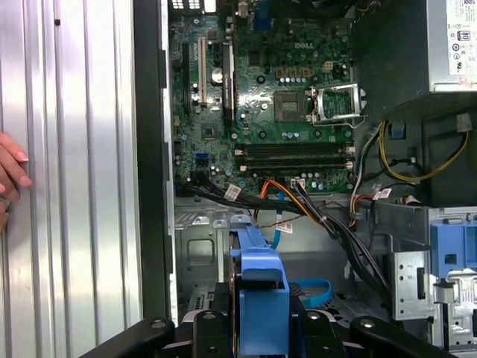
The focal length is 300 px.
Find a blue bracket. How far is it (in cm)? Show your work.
Location: (264, 307)
Opposite edges: (239, 292), (288, 288)
Size in the image = √((288 − 239)² + (292 − 288)²) = 49 px
Real size ≈ 2.0 cm
Distance from the camera = focal length × real size ÷ size in the image = 300 × 2.0 ÷ 49 = 12.2 cm
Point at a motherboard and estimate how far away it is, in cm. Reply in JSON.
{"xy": [246, 68], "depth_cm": 40.3}
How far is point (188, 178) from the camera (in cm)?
39.4
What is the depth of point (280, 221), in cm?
35.5
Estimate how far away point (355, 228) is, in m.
0.388
